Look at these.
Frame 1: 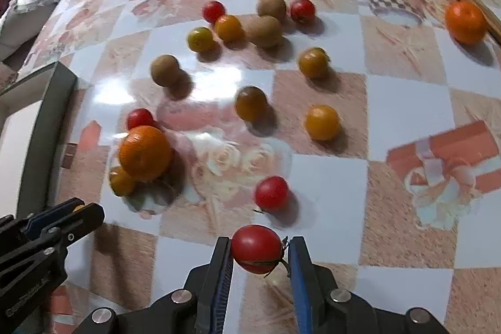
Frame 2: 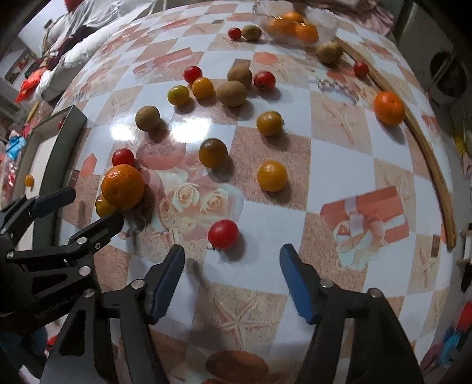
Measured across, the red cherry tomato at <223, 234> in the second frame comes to 22 millimeters.
